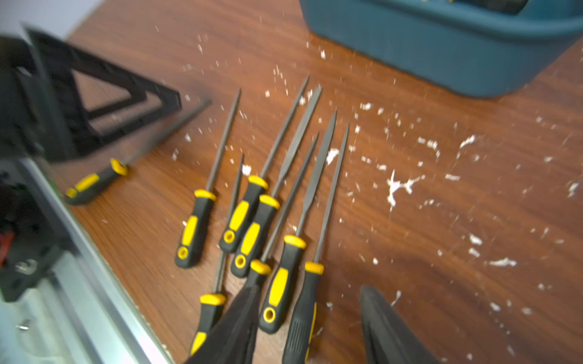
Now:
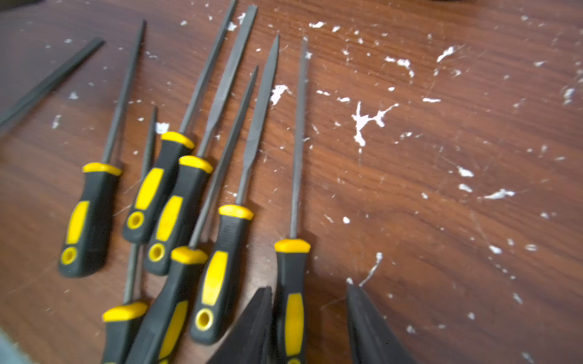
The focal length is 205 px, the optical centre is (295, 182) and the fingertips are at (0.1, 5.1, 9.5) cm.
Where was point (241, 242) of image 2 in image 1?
[297, 264]
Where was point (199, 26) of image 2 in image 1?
[278, 98]
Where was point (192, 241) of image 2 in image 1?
[263, 257]
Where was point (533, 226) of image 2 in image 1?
[530, 293]
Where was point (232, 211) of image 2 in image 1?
[293, 241]
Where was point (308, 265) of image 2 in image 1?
[343, 290]
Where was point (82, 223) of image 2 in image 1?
[193, 232]
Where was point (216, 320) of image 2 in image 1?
[277, 317]
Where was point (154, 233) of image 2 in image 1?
[239, 247]
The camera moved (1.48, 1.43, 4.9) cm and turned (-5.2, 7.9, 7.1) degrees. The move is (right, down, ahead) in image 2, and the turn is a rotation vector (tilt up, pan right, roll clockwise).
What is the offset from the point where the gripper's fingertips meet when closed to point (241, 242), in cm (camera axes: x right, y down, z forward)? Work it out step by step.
Same point in image 1: (297, 264)
Lens distortion: small
Without the rotation = (297, 264) rotated by (5.2, -7.9, -7.1) degrees = (278, 244)
Disparity in x = 278 - 241 = 37 px
Pixels from centre = 278 - 295 = -17 px
Depth = (focal length · move right - pixels from centre · move ahead) / disparity = (205 · 1.48 - (-17) · 4.9) / 37 = (303.4 - (-83.3)) / 37 = 386.7 / 37 = 10.5 cm
Right of the camera ≈ -2.7 cm
Down from the camera ≈ 2.8 cm
Offset = (right, down, depth) - fingertips = (-2.7, 2.8, 10.5) - (0.1, 5.1, 9.5) = (-2.8, -2.3, 1.0) cm
Would the fingertips close on that exact spot? no
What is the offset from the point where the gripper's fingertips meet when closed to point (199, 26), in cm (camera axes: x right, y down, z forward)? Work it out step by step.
Same point in image 1: (278, 98)
Lens distortion: small
Without the rotation = (278, 98) rotated by (5.2, -7.9, -7.1) degrees = (235, 78)
Disparity in y = 78 - 26 = 52 px
Pixels from centre = 78 - 182 = -104 px
Depth = (focal length · move down - pixels from centre · move ahead) / disparity = (205 · 1.43 - (-104) · 4.9) / 52 = (293.15 - (-509.6)) / 52 = 802.75 / 52 = 15.4 cm
Right of the camera ≈ -7.3 cm
Down from the camera ≈ -10.9 cm
Offset = (right, down, depth) - fingertips = (-7.3, -10.9, 15.4) - (0.1, 5.1, 9.5) = (-7.4, -16.0, 5.9) cm
Would the fingertips close on that exact spot? no
